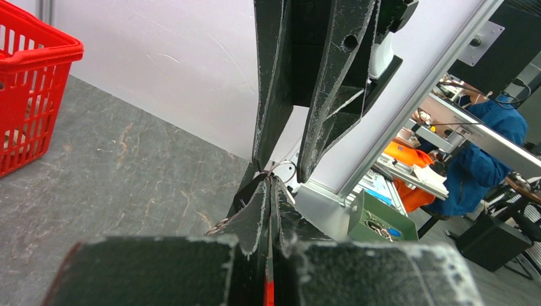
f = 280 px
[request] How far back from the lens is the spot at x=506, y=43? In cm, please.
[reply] 73.8 cm
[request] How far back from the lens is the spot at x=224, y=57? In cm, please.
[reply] 77.0 cm
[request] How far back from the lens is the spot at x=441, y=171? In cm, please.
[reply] 135.5 cm
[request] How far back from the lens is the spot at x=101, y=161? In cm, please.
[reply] 59.1 cm
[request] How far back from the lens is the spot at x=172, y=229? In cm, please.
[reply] 53.7 cm
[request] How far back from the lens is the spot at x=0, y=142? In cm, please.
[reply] 41.4 cm
